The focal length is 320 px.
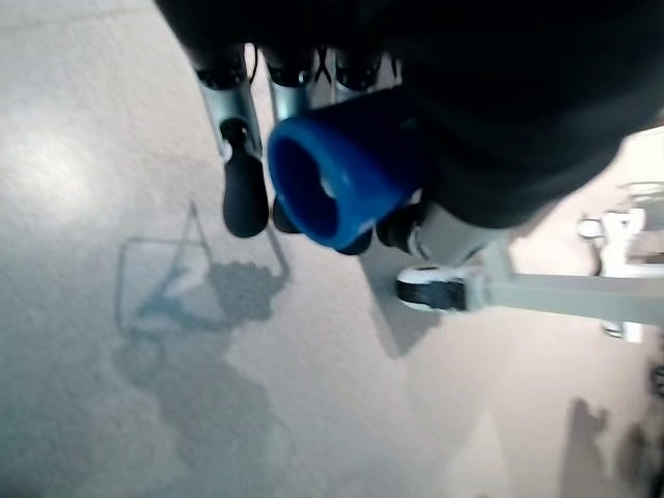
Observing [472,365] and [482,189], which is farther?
[472,365]

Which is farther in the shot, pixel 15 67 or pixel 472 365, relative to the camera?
pixel 472 365

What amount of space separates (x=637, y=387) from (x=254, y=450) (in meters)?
1.25

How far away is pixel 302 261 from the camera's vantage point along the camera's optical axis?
480mm

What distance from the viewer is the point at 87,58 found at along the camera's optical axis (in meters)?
0.37

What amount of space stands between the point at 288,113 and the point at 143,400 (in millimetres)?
391

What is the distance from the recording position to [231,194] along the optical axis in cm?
11.8

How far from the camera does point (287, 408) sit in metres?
0.46

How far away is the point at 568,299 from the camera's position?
0.40 meters

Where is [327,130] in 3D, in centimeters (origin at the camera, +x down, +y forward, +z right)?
(-3.3, 7.9, -0.3)

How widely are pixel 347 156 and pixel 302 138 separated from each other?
0.01m

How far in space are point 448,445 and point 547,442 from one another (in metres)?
0.35

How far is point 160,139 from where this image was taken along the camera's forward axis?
398 millimetres

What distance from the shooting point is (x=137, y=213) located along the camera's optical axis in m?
0.38

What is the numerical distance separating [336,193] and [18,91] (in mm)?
451

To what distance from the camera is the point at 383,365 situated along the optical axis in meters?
0.54

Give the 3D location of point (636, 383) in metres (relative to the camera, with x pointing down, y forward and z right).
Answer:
(0.377, 1.046, 0.957)

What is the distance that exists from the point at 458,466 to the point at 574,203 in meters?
0.77

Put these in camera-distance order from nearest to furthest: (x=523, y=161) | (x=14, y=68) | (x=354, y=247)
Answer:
(x=523, y=161)
(x=354, y=247)
(x=14, y=68)

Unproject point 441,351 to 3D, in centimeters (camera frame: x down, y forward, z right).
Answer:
(15.9, 61.1, 19.1)

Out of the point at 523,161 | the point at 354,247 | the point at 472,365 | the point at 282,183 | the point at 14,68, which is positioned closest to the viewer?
the point at 523,161

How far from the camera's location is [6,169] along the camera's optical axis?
327mm
